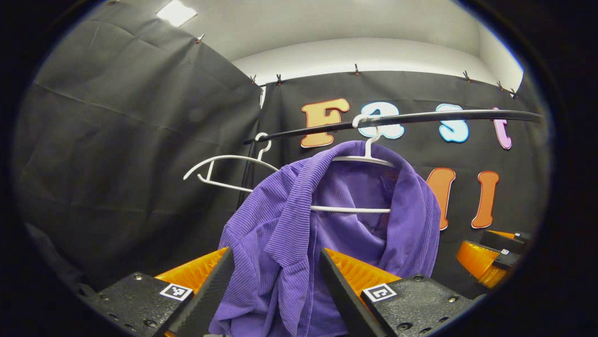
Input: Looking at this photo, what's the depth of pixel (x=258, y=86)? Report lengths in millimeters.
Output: 1212 millimeters
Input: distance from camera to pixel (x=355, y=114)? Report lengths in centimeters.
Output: 86.4 centimeters
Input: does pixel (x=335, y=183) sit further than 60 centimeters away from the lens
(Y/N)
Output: N
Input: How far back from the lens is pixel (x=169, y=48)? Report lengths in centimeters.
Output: 49.4 centimeters
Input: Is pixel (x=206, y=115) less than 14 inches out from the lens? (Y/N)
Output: N
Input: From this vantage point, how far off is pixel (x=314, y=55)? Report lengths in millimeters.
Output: 2049 millimeters
